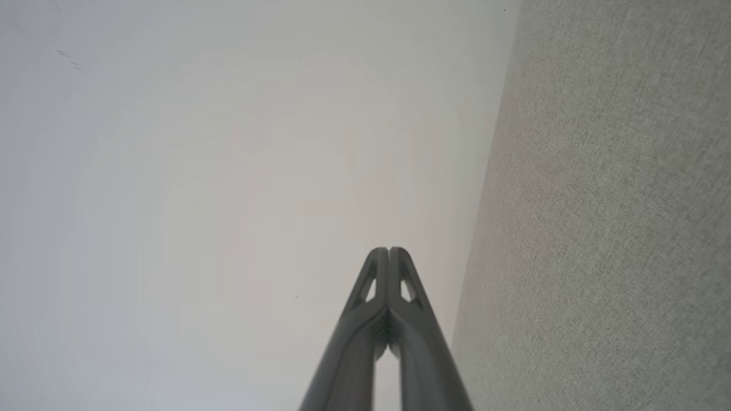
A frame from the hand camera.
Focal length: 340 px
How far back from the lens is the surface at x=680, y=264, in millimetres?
Approximately 132 millimetres
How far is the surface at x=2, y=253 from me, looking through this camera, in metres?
Approximately 0.572 metres
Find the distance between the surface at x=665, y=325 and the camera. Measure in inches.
Approximately 5.5 inches
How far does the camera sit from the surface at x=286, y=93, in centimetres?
Approximately 49.7 centimetres
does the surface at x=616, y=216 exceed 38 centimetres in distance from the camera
No
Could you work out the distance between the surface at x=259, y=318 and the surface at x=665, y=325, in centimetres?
Approximately 64.1 centimetres
